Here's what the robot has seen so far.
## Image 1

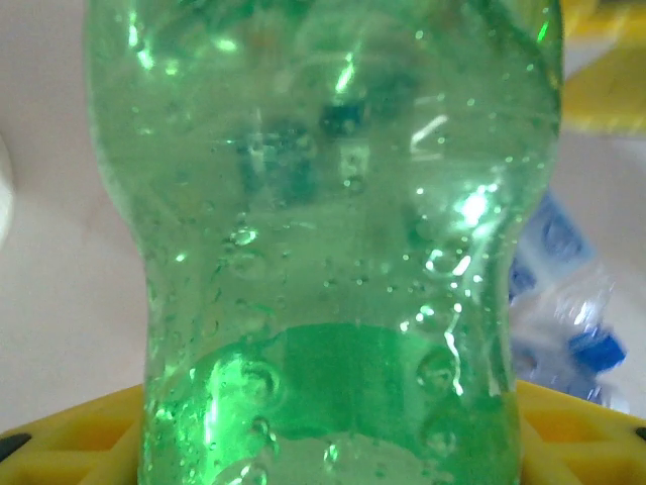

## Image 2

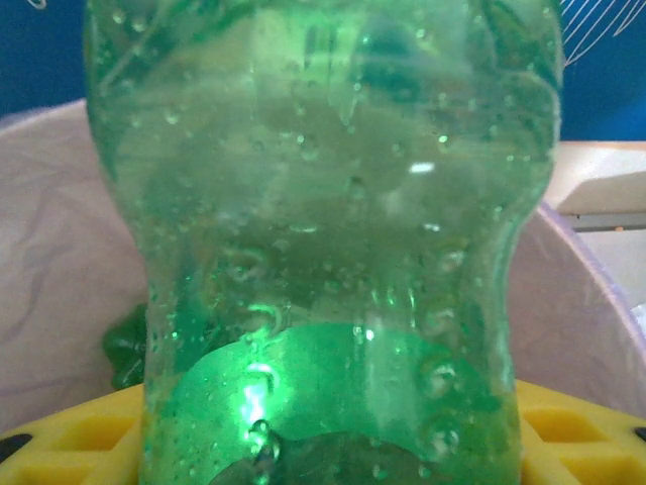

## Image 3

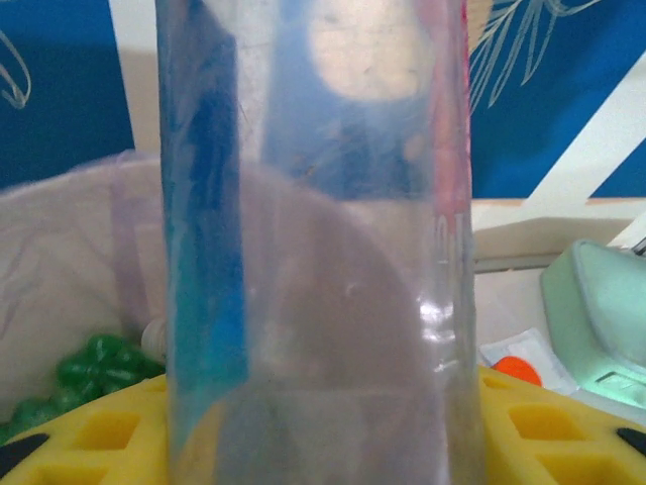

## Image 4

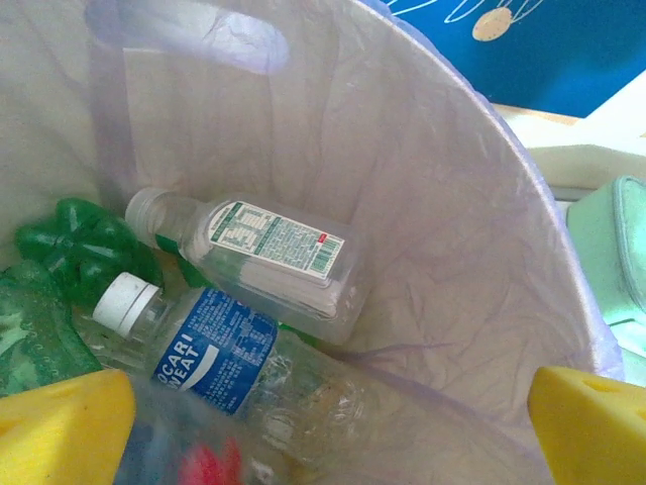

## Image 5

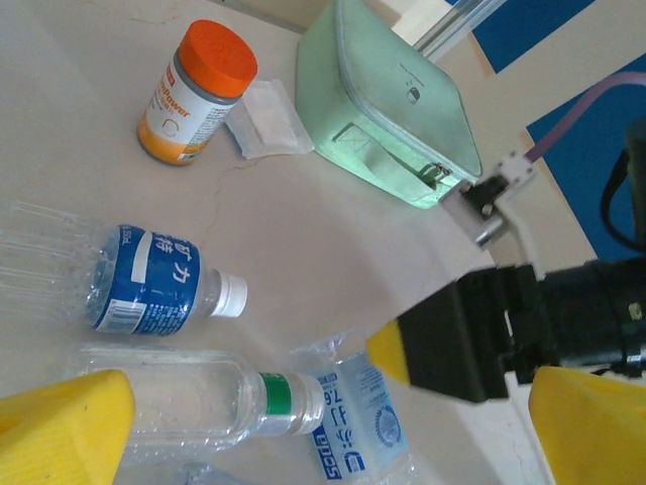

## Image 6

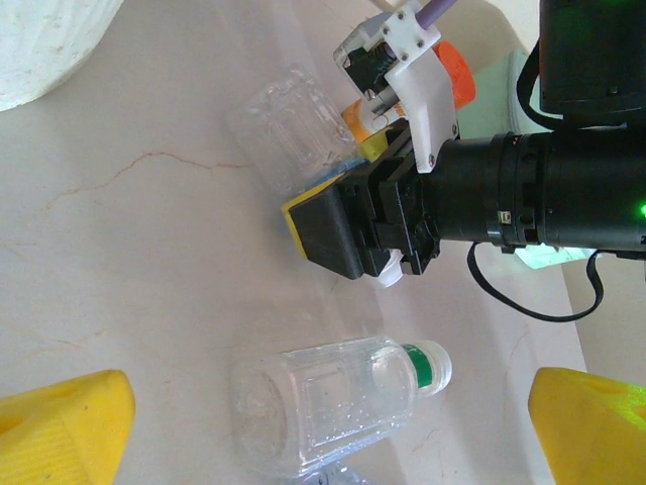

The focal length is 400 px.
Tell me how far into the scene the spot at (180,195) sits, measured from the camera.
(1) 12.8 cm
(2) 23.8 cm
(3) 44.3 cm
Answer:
2
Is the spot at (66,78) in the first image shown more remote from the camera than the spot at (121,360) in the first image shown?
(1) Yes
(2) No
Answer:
1
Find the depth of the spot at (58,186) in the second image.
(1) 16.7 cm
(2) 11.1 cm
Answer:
1
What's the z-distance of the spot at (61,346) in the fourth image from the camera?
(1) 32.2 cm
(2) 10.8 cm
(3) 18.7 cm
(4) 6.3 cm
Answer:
3
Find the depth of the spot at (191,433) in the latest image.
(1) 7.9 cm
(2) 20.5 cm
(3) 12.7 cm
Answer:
2
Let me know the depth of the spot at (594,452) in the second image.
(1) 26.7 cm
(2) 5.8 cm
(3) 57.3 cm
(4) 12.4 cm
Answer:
2
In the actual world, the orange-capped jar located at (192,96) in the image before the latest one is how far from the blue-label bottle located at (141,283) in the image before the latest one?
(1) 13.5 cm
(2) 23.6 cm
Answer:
1
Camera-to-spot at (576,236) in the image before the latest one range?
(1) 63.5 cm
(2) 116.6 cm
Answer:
1
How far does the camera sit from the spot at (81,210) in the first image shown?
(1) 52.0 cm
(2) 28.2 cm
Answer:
2
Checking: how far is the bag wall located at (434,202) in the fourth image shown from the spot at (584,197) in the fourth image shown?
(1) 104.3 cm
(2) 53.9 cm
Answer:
2
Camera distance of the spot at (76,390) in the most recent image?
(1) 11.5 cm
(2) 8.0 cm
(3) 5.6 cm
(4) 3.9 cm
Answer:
2
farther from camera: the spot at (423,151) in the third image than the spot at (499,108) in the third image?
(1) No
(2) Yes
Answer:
1
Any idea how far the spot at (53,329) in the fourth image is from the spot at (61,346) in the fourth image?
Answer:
1.0 cm
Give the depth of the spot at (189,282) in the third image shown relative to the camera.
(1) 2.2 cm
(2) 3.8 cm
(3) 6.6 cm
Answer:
3
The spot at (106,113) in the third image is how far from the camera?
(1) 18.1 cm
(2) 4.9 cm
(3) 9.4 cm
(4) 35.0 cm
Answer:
4
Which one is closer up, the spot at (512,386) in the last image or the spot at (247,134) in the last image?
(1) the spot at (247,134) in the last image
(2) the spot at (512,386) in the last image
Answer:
1
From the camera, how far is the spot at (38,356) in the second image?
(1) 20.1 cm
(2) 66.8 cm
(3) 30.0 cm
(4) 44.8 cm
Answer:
1
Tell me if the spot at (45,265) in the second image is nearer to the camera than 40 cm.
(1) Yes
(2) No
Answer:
1
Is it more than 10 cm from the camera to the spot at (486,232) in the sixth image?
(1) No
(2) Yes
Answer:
2
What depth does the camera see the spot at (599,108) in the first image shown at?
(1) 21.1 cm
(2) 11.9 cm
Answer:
1
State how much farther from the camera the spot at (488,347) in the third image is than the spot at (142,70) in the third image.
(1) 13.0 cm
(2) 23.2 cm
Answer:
2
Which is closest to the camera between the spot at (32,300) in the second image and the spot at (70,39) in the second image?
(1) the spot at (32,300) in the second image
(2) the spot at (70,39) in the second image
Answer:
1
